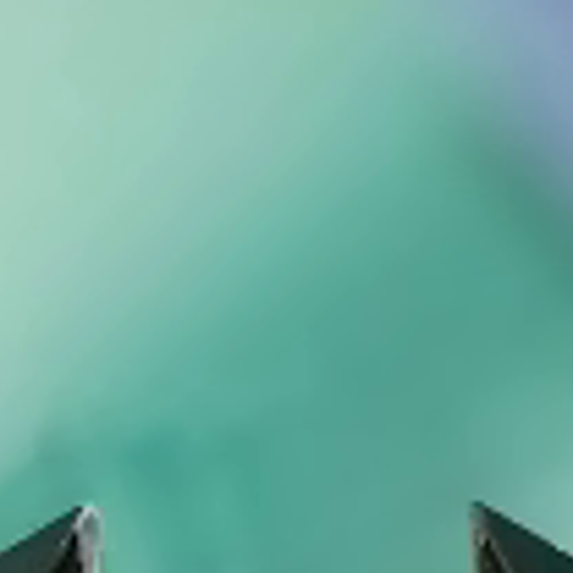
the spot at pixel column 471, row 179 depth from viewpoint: 46 cm
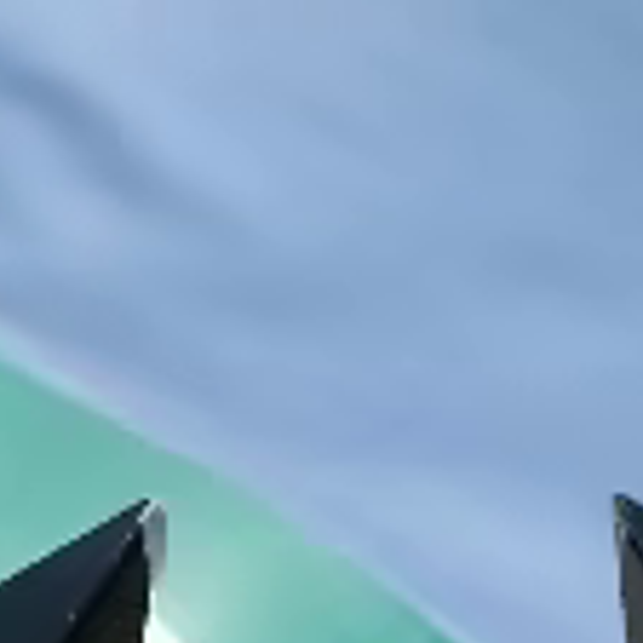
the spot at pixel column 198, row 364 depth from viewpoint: 35 cm
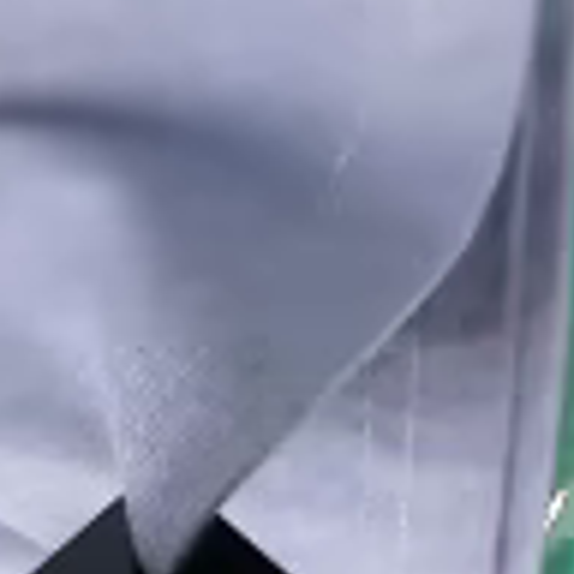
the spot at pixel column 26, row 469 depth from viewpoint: 24 cm
